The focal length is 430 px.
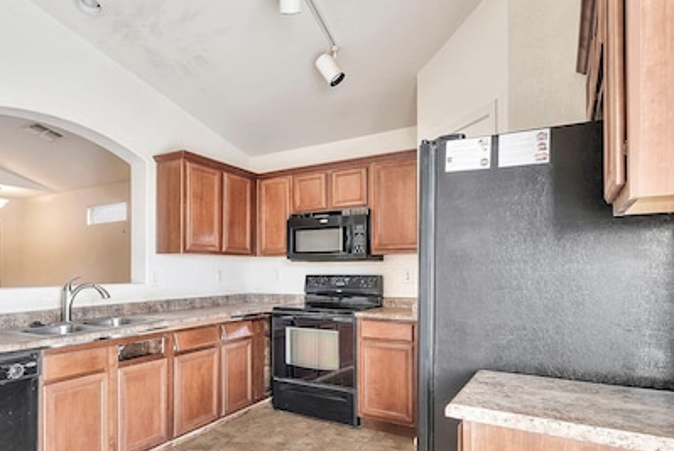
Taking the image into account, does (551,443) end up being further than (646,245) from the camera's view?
No

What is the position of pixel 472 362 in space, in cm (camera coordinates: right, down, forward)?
(45, 48, 158)

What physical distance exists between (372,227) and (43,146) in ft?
13.7

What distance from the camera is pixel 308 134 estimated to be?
14.1ft

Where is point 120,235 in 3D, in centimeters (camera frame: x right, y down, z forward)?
(-326, 15, 597)

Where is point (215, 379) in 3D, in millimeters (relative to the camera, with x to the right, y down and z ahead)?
(-965, 1210, 3178)

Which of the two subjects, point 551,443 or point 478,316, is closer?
point 551,443

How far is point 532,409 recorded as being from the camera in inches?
44.6

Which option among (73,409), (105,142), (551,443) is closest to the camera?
(551,443)

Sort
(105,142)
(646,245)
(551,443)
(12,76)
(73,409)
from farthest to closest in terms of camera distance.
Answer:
(105,142), (12,76), (73,409), (646,245), (551,443)

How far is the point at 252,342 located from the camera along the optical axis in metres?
3.62

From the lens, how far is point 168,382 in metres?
2.74

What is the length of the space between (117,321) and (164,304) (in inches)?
27.5

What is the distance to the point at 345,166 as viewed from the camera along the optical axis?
3950 millimetres

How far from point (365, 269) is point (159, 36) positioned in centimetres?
259

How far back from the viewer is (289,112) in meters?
3.99

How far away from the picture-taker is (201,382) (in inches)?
120

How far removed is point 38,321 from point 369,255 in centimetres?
260

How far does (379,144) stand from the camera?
4.27m

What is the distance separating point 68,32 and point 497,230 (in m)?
3.15

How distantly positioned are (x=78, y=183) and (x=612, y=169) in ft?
22.4

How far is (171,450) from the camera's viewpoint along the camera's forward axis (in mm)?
2705

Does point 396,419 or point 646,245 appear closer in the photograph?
point 646,245
